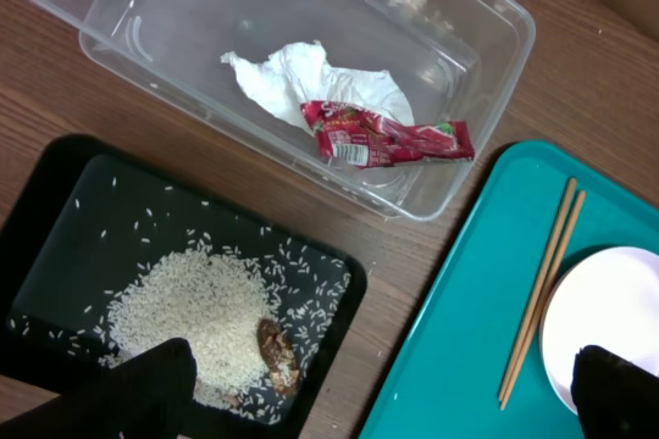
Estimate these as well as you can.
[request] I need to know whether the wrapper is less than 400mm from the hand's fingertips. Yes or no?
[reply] Yes
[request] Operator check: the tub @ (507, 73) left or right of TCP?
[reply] Right
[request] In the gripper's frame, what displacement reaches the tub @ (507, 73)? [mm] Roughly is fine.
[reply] 93mm right, then 40mm up, then 251mm forward
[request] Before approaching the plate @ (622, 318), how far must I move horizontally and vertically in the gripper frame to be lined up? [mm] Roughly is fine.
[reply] 257mm right, then 212mm down
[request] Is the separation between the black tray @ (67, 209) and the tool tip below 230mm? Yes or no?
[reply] No
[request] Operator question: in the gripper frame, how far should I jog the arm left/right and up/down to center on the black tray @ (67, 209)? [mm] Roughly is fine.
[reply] 266mm left, then 63mm down
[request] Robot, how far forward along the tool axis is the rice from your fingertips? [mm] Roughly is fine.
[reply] 207mm
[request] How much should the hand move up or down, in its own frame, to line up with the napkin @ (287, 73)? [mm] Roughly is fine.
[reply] 38mm up
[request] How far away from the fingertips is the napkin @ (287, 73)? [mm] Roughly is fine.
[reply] 284mm
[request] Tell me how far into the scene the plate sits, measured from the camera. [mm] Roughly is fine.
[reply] 427mm
